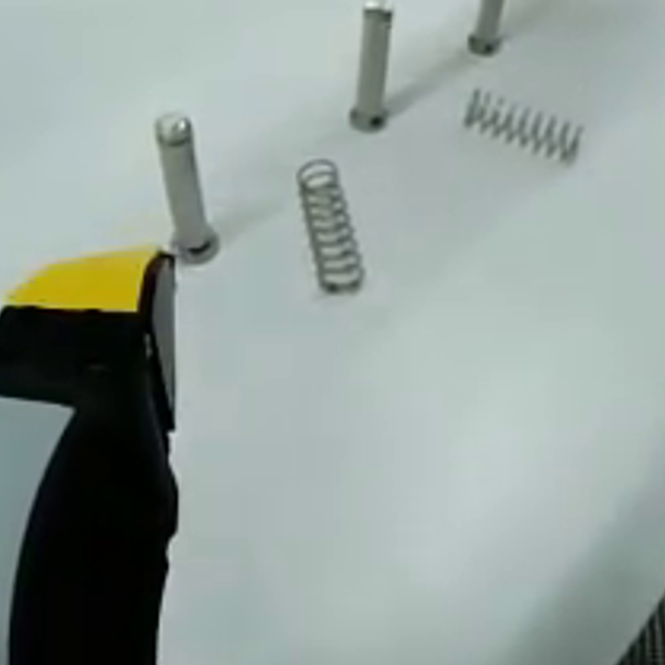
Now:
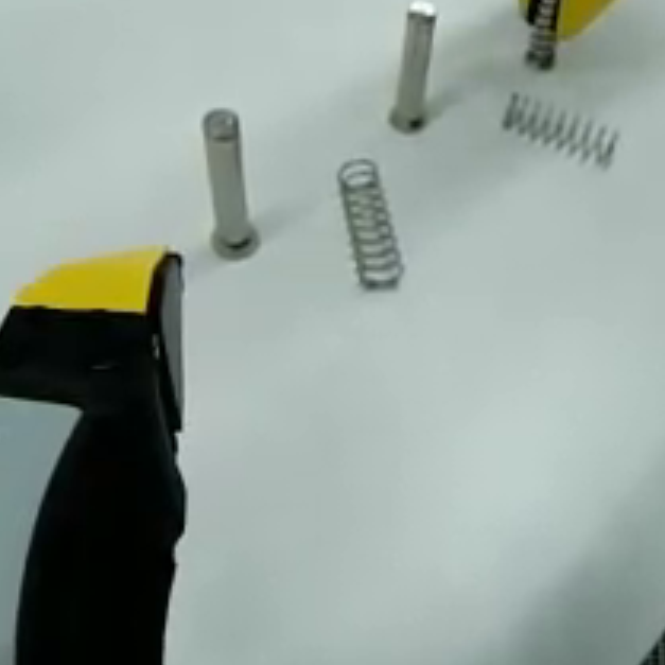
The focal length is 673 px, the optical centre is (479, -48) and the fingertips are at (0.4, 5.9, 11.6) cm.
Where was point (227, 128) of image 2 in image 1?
[180, 132]
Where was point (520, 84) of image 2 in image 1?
[481, 80]
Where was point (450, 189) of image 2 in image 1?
[412, 189]
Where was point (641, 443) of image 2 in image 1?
[614, 448]
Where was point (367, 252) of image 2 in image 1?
[327, 255]
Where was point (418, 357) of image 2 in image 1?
[387, 361]
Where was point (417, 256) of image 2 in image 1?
[378, 258]
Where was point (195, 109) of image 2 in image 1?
[148, 114]
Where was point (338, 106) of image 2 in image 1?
[297, 106]
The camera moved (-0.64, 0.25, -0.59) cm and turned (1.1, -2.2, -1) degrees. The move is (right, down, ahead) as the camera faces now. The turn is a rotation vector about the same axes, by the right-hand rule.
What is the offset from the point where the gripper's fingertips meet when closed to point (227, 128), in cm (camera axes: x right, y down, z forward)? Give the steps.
Same point in image 1: (180, 132)
Lens distortion: too large to triangulate
Estimated depth ≈ 18.5 cm
Right of the camera ≈ -7.5 cm
Down from the camera ≈ 5.2 cm
From the fingertips = (right, down, depth) - fingertips = (-7.5, 5.2, 18.5) - (0.4, 5.9, 11.6) = (-7.9, -0.7, 6.9) cm
Between the fingers? no
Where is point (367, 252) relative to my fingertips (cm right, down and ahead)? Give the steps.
Same point in image 1: (327, 255)
Lens distortion: too large to triangulate
Estimated depth ≈ 21.9 cm
Right of the camera ≈ -4.0 cm
Down from the camera ≈ 10.6 cm
From the fingertips = (right, down, depth) - fingertips = (-4.0, 10.6, 21.9) - (0.4, 5.9, 11.6) = (-4.4, 4.7, 10.3) cm
Between the fingers? no
